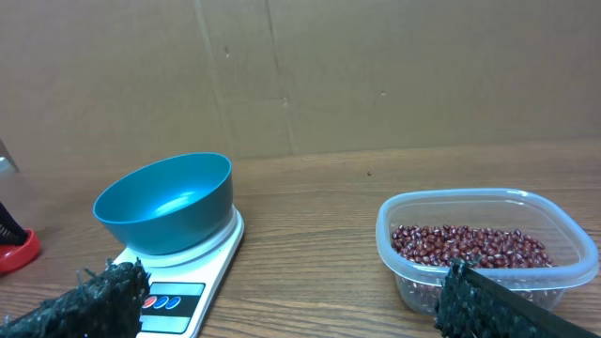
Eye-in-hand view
The scene depth at the blue bowl at column 165, row 203 is 443 millimeters.
Comparing the red-brown beans at column 470, row 246 with the surface at column 535, row 84, the nearer to the camera is the red-brown beans at column 470, row 246.
In this image, the depth of the white scale at column 174, row 300 is roughly 313 millimeters.
